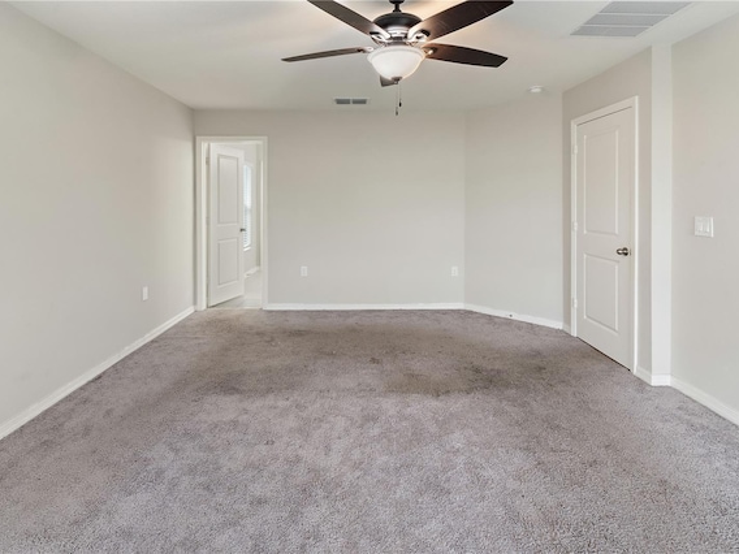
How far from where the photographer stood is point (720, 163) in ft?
9.00

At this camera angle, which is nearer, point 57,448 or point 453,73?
point 57,448

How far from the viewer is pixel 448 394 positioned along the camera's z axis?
3073mm

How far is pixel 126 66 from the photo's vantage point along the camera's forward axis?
3.82 meters

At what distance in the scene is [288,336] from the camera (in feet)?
15.1

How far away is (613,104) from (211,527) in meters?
3.81

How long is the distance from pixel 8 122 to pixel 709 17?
3.90 metres

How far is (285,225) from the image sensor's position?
5748 millimetres

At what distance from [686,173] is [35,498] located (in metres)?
3.86

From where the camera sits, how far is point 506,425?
8.54 feet

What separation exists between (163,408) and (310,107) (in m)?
3.63

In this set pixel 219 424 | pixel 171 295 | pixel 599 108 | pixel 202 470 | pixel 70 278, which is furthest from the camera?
pixel 171 295

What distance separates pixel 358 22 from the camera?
2.22 metres

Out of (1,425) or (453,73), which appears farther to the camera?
(453,73)

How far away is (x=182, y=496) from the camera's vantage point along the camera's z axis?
1.99m

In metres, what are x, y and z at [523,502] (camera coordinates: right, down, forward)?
(0.62, 0.90, 1.91)

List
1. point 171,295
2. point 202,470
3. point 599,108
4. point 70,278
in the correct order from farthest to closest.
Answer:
point 171,295 → point 599,108 → point 70,278 → point 202,470

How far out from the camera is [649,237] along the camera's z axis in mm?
3265

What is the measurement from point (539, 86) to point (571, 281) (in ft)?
5.96

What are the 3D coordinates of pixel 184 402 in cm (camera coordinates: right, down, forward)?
(-114, 77, 299)

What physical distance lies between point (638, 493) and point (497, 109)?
4233mm

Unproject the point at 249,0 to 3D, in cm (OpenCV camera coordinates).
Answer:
(-64, -147, 259)

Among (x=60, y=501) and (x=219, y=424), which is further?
(x=219, y=424)
